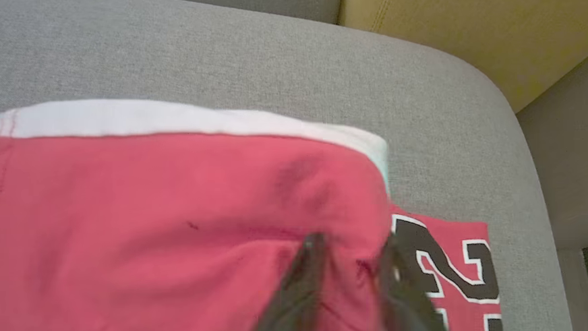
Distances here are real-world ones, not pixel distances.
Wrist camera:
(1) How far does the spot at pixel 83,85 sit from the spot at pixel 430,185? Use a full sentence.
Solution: A straight line from the spot at pixel 430,185 to the spot at pixel 83,85 would be 0.235 meters long.
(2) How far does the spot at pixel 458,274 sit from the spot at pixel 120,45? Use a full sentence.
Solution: A straight line from the spot at pixel 120,45 to the spot at pixel 458,274 would be 0.266 meters long.
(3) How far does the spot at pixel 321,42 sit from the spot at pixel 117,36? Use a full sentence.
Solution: A straight line from the spot at pixel 117,36 to the spot at pixel 321,42 would be 0.151 meters long.
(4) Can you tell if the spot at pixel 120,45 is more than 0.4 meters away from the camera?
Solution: no
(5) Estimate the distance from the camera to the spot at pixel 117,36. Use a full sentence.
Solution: Measured from the camera, the spot at pixel 117,36 is 0.261 meters away.
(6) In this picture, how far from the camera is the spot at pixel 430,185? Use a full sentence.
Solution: The camera is separated from the spot at pixel 430,185 by 0.235 meters.
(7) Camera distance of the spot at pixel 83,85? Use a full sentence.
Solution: The spot at pixel 83,85 appears at a camera distance of 0.229 meters.
